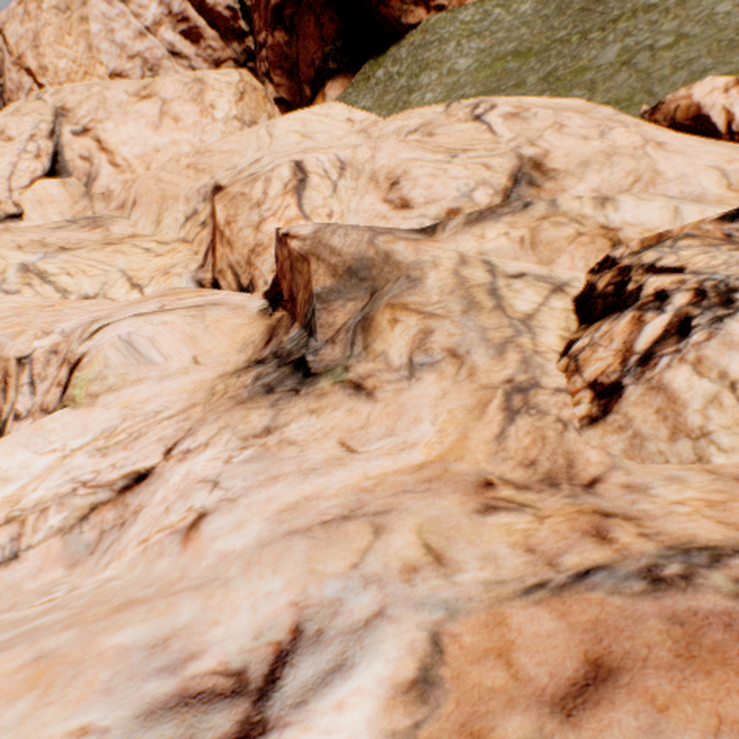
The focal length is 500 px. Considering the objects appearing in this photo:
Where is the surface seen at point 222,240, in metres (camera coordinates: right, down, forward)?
(-4.13, -3.61, 13.53)

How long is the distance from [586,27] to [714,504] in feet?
81.7

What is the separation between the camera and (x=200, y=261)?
15440 millimetres

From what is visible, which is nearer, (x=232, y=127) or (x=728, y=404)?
(x=728, y=404)

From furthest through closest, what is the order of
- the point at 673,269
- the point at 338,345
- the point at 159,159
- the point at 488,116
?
1. the point at 159,159
2. the point at 488,116
3. the point at 338,345
4. the point at 673,269

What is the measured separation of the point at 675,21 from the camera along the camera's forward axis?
57.0 ft

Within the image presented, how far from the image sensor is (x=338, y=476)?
5.51 meters

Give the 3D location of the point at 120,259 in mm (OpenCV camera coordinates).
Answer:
(-8253, -3650, 15907)

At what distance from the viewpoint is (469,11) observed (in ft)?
96.0

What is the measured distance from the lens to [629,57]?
17.5 meters

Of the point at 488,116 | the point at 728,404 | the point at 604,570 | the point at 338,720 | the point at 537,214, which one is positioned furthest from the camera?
the point at 488,116

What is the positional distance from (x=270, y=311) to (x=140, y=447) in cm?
461

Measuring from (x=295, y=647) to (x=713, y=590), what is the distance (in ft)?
7.16

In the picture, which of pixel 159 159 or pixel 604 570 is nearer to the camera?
pixel 604 570

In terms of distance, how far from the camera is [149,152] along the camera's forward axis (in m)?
26.9

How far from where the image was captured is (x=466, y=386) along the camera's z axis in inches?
251

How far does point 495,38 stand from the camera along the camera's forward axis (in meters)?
26.5

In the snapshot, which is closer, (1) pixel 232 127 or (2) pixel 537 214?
(2) pixel 537 214

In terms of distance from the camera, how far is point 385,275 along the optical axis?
928 cm

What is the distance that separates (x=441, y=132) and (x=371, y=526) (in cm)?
1326

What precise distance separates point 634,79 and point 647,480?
691 inches

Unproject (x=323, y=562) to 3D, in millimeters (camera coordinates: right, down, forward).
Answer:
(-362, 1458, 3977)

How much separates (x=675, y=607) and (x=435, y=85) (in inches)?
1162
